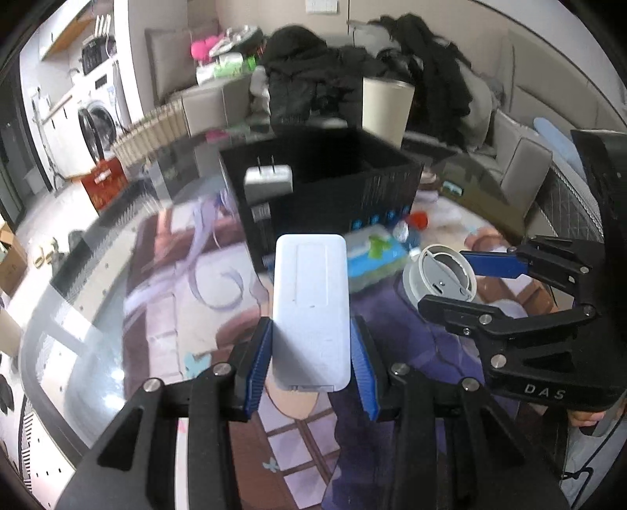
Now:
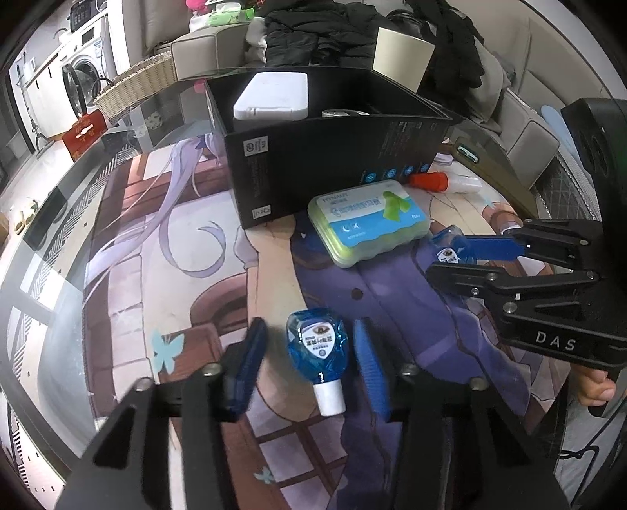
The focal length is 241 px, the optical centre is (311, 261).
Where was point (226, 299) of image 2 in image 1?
[244, 327]
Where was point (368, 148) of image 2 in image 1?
[351, 202]
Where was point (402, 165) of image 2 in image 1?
[384, 211]
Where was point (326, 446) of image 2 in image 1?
[322, 441]
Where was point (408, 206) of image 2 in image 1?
[390, 246]
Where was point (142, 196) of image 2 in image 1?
[171, 246]
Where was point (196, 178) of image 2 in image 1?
[216, 232]
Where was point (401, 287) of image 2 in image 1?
[384, 313]
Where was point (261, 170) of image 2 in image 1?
[267, 228]
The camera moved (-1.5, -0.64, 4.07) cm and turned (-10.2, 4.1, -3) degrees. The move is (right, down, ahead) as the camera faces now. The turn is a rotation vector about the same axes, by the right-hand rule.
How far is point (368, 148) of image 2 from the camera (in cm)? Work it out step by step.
Same point in image 1: (351, 202)
Lens distortion: too large to triangulate
Depth by eye ≈ 14.2 cm
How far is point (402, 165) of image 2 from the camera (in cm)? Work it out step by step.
Same point in image 1: (384, 211)
Lens distortion: too large to triangulate
Depth by eye ≈ 17.4 cm
